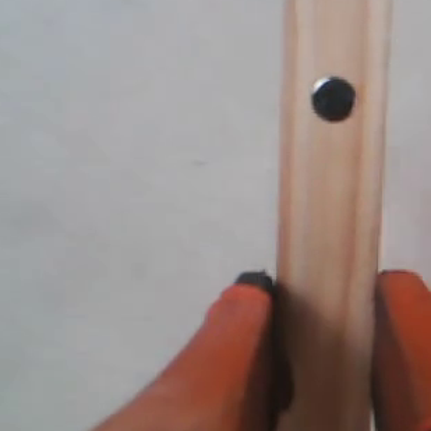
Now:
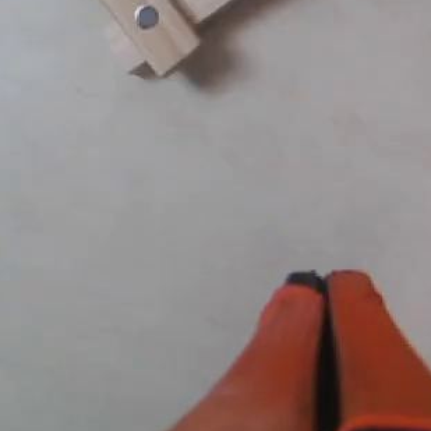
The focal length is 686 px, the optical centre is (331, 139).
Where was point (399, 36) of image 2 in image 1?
out of view
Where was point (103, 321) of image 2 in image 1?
out of view
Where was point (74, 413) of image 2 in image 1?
out of view
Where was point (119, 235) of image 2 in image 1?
out of view
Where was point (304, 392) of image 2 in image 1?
on the gripper
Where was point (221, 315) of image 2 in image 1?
out of view
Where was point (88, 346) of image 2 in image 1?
out of view
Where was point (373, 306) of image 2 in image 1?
on the gripper
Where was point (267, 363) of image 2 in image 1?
on the gripper
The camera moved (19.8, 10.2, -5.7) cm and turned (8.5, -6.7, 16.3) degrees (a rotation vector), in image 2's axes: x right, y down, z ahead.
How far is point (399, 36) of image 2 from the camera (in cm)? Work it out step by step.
Same point in image 1: out of view, so can't triangulate
Depth by eye: about 23.6 cm
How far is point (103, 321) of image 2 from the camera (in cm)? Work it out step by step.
Same point in image 1: out of view, so can't triangulate
Depth by eye: about 24.1 cm
